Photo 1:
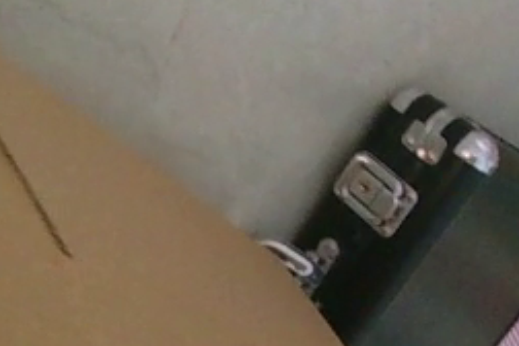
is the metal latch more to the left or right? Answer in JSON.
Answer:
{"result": "right"}
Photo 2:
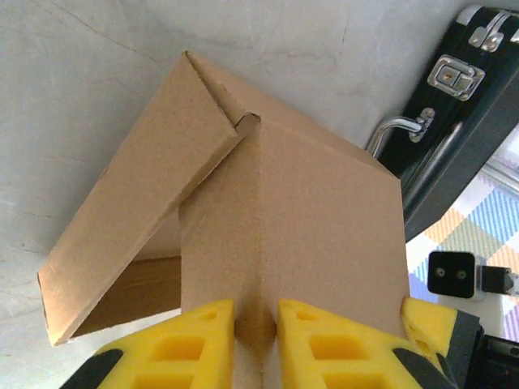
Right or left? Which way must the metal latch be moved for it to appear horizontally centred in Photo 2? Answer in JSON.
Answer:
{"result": "left"}
